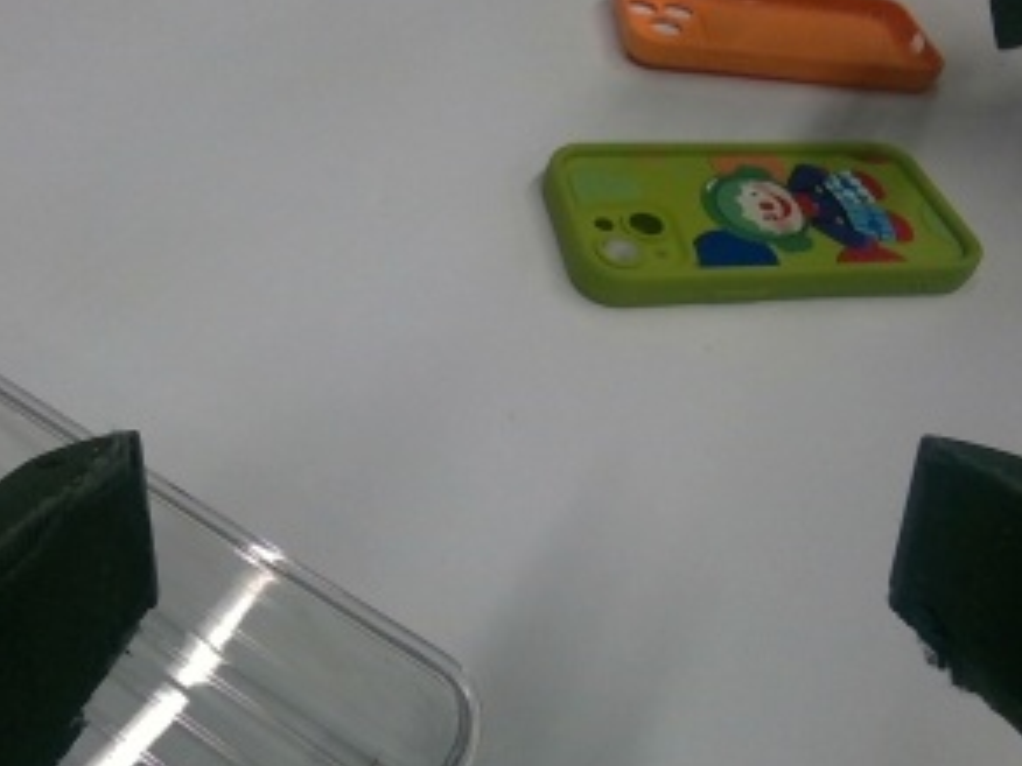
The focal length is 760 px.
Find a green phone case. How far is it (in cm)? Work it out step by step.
Pixel: (687, 222)
Edge pixels: (554, 223), (960, 223)
Size in the image = 960 − 554 = 406 px
Physical size ≈ 15.1 cm
Depth = focal length × physical size / size in the image = 760 × 15.1 / 406 = 28.3 cm
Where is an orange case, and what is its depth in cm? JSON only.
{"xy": [792, 33], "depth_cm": 38.1}
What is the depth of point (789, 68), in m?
0.350
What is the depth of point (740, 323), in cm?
25.3
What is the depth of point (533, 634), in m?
0.182
